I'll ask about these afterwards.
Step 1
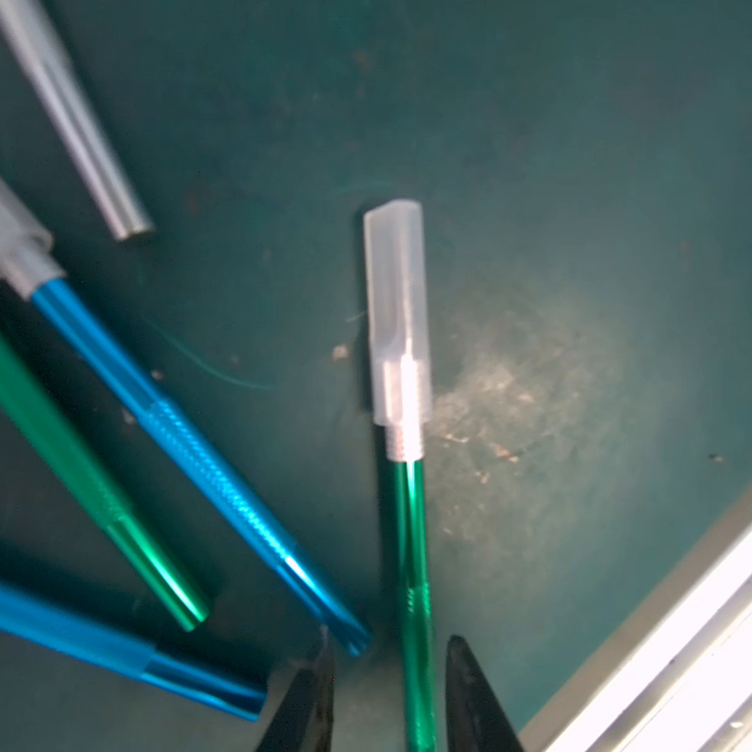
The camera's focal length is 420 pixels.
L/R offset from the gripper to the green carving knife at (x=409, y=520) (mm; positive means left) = -4
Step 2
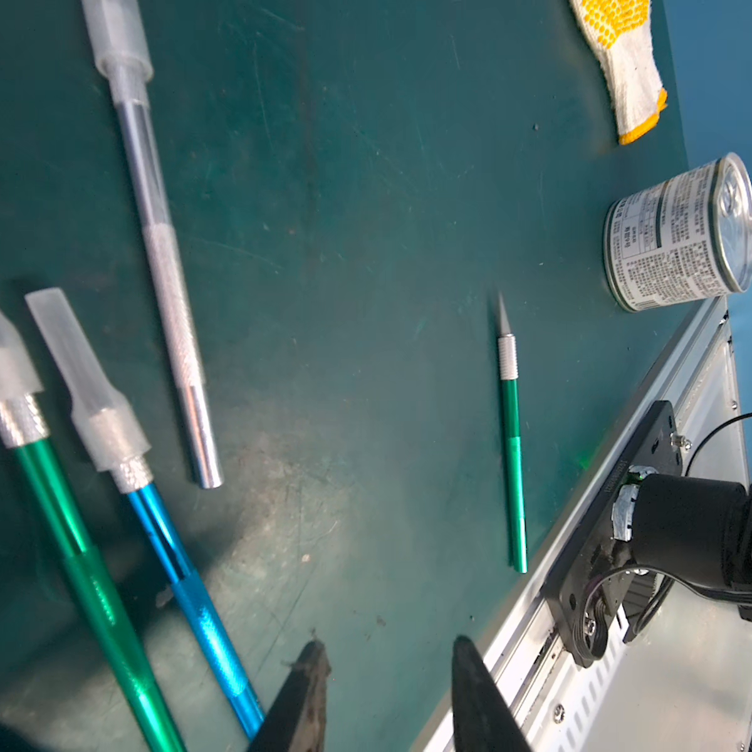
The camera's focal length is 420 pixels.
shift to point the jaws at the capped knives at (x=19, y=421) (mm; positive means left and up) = 83, 42
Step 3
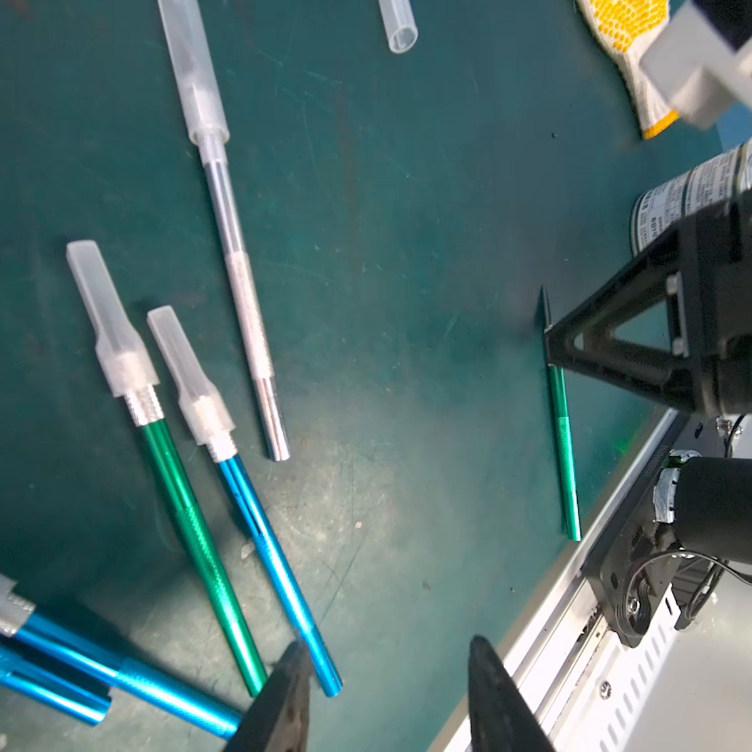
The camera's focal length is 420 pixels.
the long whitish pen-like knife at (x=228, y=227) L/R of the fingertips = left
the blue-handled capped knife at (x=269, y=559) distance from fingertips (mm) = 64
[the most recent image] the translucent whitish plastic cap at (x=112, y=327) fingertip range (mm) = 109
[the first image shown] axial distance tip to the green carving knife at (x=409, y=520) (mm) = 8
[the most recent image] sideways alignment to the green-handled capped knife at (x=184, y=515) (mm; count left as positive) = 64
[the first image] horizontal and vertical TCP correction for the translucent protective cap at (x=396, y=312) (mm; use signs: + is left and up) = -1, 64
